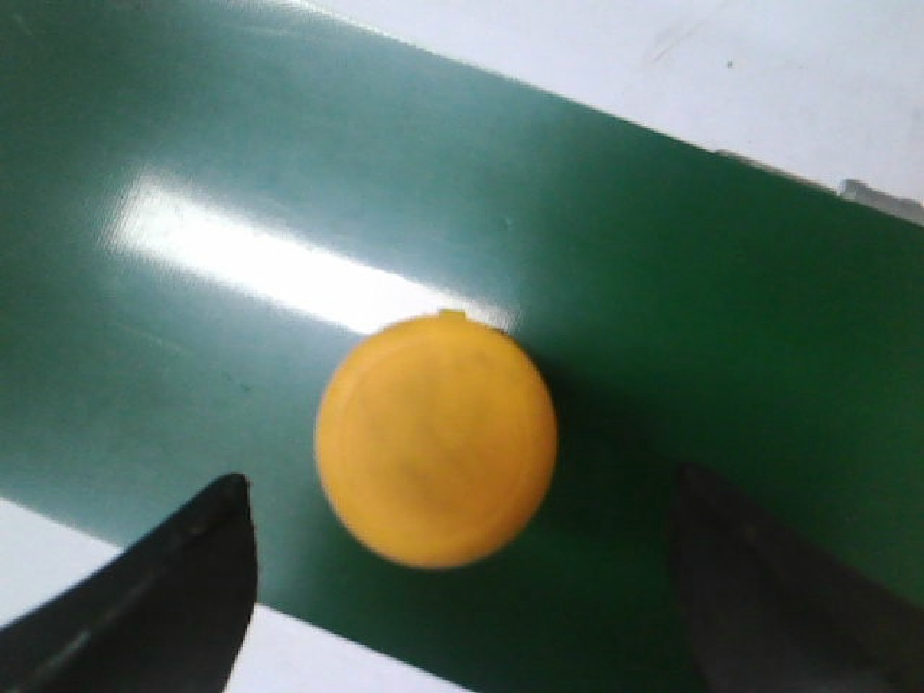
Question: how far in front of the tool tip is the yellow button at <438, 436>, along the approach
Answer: 1.7 centimetres.

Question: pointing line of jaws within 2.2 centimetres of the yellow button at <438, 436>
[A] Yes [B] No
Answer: A

